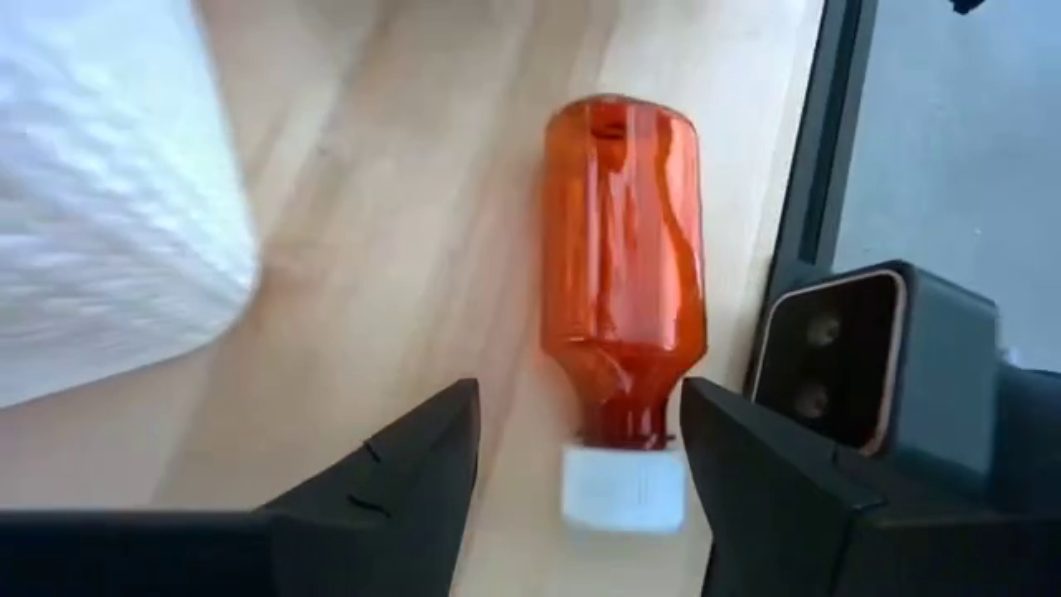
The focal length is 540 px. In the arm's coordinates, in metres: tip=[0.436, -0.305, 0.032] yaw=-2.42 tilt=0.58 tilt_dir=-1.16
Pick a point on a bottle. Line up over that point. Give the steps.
Bottle: pixel (625, 267)
Spot straight below the gripper: (543, 401)
Offset right in the image ≈ 0.015 m
Offset up in the image ≈ 0.032 m
Image right, in the arm's axes = (cos(yaw), sin(yaw)) = (cos(-2.42), sin(-2.42)) = (-0.751, -0.661)
Image up, in the arm's axes = (-sin(yaw), cos(yaw)) = (0.661, -0.751)
Move = offset right × image right + offset up × image up = 0.015 × (-0.751, -0.661) + 0.032 × (0.661, -0.751) = (0.010, -0.034) m
Goal = tip + move = (0.436, -0.305) + (0.010, -0.034) = (0.446, -0.339) m
Distance to move = √(0.010² + (-0.034)²) = 0.035 m
Lined up to begin with (within 0.02 m)? 0.035 ≥ 0.02, so no
